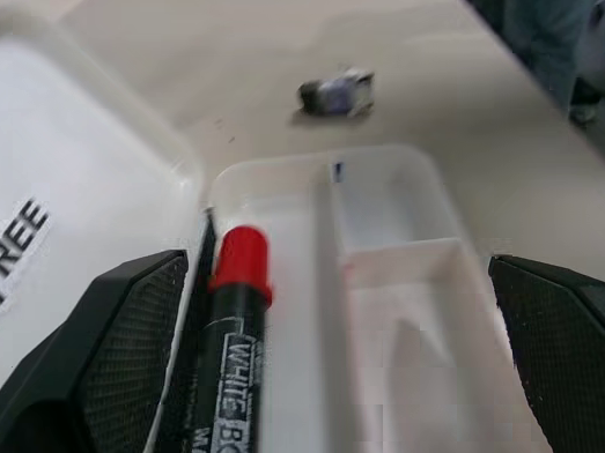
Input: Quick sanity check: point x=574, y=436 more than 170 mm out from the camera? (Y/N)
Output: N
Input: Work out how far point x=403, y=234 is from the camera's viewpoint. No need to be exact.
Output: 184 mm
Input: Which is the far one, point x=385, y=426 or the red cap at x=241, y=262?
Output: the red cap at x=241, y=262
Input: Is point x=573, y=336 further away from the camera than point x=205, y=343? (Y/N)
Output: N
